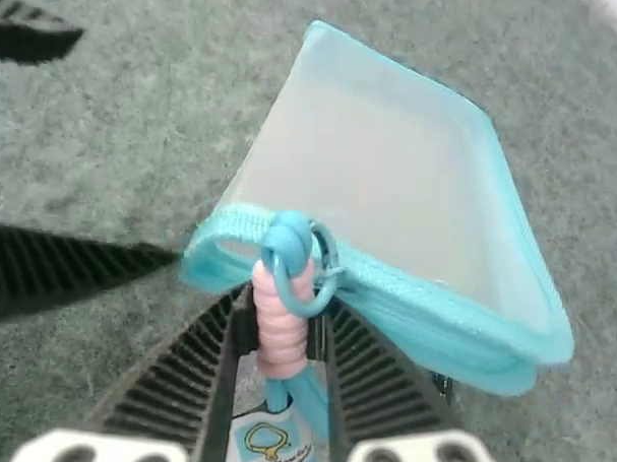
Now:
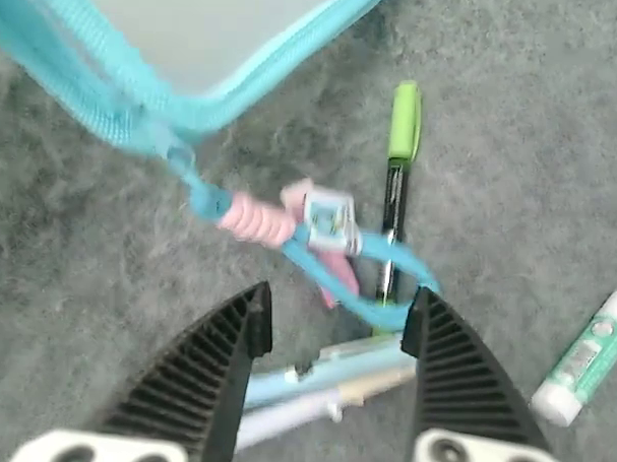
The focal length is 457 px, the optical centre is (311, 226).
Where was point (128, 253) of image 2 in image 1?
hidden
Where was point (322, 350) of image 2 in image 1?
out of view
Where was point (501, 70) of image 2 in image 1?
[547, 250]
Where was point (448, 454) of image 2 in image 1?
on the gripper
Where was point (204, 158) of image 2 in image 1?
hidden
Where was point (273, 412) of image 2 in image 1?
out of view
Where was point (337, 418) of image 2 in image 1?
out of view
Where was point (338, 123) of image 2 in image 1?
hidden
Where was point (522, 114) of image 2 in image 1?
[569, 293]
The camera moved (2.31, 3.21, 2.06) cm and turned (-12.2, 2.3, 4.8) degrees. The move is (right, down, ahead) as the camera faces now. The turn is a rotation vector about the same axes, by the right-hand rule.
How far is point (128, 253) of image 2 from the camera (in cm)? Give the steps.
Same point in image 1: hidden, so can't triangulate
Estimated depth: about 20.8 cm
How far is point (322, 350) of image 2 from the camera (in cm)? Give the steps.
Same point in image 1: out of view, so can't triangulate
Estimated depth: about 21.7 cm
